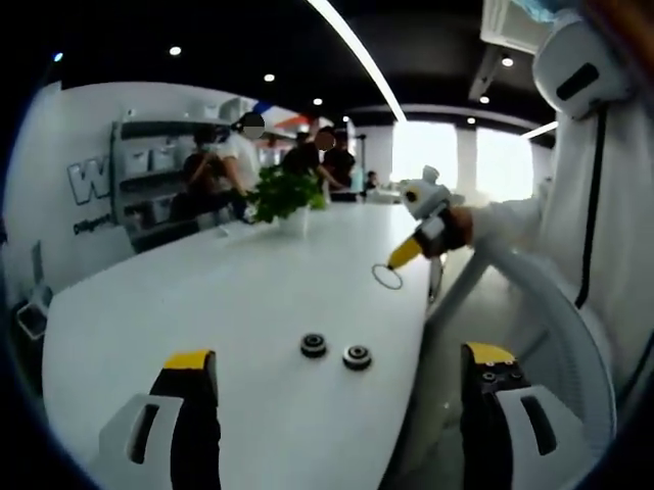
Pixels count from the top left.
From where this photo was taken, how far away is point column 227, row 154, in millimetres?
About 1370 mm.
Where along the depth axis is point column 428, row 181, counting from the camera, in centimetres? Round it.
Depth: 32 cm.
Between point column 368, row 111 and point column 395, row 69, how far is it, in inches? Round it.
The distance is about 75 in.
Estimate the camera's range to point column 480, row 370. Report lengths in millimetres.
Around 70 mm.
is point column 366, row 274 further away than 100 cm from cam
no
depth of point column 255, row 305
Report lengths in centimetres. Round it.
Approximately 44 cm.
